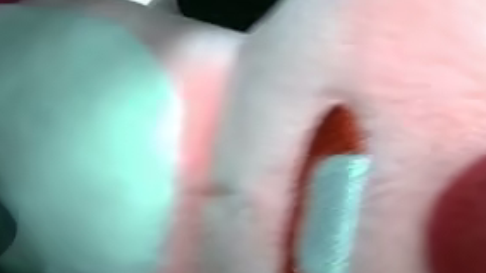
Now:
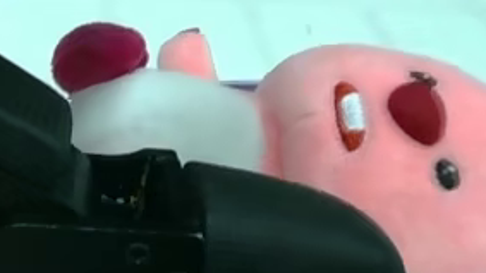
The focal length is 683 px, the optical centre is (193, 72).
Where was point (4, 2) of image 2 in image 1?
out of view
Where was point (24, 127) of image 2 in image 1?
on the gripper
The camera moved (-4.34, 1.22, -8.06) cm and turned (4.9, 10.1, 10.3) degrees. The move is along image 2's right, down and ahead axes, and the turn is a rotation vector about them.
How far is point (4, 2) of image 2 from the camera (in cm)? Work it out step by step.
Same point in image 1: out of view, so can't triangulate
Depth ≈ 40.7 cm
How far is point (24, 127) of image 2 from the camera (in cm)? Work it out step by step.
Same point in image 1: it moves with the camera, so can't triangulate
Depth ≈ 9.9 cm
